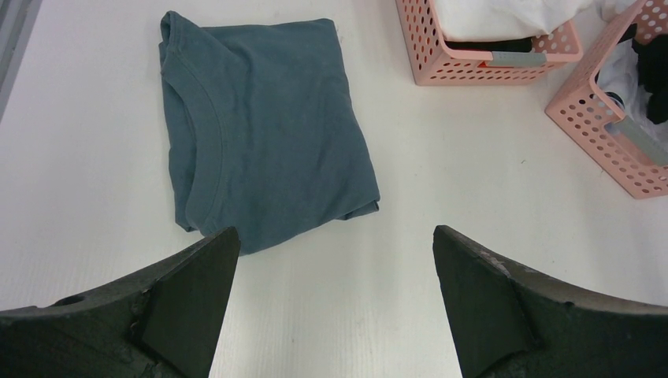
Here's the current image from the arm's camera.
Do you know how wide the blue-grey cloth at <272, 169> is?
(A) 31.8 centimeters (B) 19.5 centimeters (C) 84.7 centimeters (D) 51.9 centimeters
(B) 19.5 centimeters
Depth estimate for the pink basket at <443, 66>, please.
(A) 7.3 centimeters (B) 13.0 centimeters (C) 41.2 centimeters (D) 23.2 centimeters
(C) 41.2 centimeters
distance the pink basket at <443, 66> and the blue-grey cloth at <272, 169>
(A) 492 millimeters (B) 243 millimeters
(B) 243 millimeters
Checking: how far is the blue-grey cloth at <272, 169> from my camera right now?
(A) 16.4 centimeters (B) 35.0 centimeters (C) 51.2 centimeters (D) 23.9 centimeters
(B) 35.0 centimeters
